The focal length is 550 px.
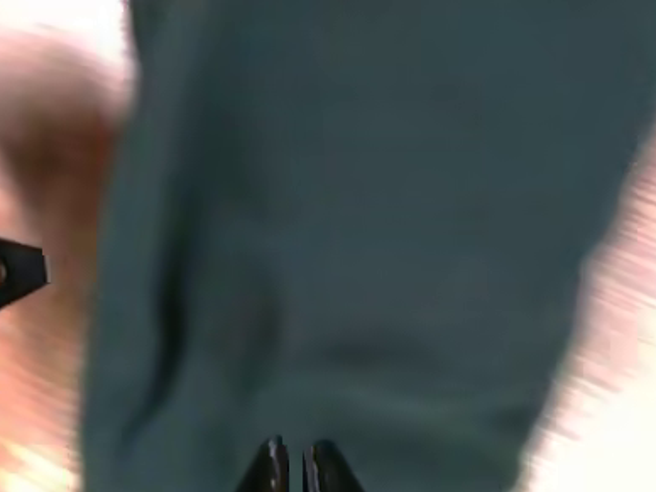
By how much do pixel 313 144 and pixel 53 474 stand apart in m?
0.231

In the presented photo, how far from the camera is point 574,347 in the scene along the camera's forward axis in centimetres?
20.3

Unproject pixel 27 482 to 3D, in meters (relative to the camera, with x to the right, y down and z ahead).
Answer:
(-0.166, 0.131, 0.293)

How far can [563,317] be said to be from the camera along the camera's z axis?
0.199m

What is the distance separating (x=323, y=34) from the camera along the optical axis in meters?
0.187

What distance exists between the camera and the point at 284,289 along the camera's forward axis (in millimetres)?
214

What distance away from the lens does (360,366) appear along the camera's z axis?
21.7 centimetres

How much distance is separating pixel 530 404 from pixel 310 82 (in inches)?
5.75

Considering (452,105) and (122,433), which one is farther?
(122,433)

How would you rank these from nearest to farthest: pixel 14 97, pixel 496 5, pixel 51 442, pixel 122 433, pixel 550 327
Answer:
pixel 496 5
pixel 550 327
pixel 14 97
pixel 122 433
pixel 51 442

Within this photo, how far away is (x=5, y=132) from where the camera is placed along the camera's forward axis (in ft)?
0.771

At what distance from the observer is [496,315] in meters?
0.202

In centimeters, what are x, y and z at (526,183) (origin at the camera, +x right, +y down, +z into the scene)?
(6.7, -2.1, 18.7)

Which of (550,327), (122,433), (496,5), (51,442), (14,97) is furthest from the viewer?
(51,442)

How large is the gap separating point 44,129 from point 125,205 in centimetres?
5.1

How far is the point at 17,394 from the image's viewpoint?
0.906 ft

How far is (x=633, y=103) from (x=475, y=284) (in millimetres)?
76

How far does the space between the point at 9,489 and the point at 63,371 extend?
9.7 centimetres

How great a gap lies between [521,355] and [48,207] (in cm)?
20.8

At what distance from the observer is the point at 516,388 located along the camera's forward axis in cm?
20.9

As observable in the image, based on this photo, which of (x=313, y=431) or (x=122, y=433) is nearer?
(x=313, y=431)

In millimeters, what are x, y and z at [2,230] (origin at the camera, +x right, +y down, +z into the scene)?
(-152, -7, 249)

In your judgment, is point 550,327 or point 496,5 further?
point 550,327
